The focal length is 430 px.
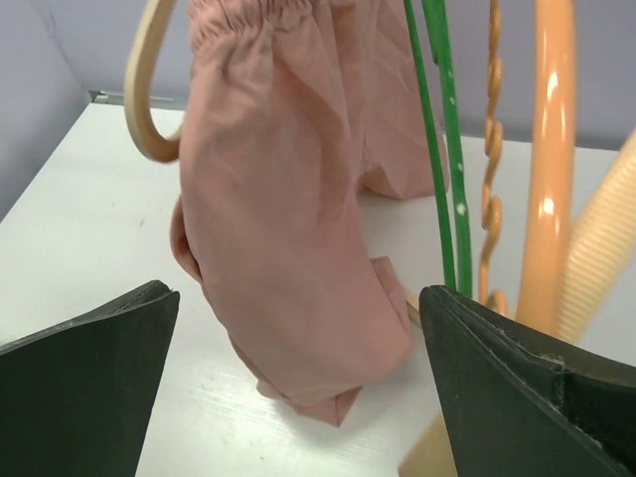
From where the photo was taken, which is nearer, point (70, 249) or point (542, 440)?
point (542, 440)

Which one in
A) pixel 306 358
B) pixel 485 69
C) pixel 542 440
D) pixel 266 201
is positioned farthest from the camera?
pixel 485 69

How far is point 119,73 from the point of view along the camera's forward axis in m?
0.864

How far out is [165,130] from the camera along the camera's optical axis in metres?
0.822

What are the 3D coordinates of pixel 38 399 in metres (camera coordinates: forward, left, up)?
(0.070, 0.047, -0.027)

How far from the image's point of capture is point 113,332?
0.100m

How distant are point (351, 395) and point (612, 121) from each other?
0.588 m

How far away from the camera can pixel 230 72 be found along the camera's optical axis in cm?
22.0

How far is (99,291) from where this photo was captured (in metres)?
0.636

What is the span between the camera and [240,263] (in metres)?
0.263

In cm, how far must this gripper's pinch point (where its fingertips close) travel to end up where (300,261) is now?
15.7

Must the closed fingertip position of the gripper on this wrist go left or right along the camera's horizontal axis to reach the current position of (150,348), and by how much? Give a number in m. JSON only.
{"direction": "left", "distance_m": 0.041}

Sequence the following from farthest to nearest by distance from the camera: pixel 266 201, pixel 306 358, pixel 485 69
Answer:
pixel 485 69, pixel 306 358, pixel 266 201

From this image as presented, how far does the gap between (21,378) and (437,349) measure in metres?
0.107

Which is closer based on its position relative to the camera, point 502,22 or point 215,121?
point 215,121

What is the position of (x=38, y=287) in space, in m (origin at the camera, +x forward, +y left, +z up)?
(0.650, 0.438, -0.077)

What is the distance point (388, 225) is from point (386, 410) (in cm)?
26.7

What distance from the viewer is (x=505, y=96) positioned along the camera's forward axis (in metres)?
0.691

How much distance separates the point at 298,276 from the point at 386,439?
0.298 meters

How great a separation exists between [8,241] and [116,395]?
77.0 centimetres

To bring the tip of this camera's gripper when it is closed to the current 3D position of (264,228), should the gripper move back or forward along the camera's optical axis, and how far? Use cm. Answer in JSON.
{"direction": "forward", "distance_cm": 11.9}

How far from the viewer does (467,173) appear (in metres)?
0.696

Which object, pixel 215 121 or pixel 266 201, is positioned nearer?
pixel 215 121

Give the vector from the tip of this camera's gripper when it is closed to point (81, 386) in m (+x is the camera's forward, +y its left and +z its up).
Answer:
(-0.063, 0.041, -0.013)

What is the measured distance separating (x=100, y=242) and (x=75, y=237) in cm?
5.2

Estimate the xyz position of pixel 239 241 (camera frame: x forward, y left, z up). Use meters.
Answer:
(0.255, 0.047, -0.002)

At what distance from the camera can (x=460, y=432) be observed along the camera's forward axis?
11.3 cm
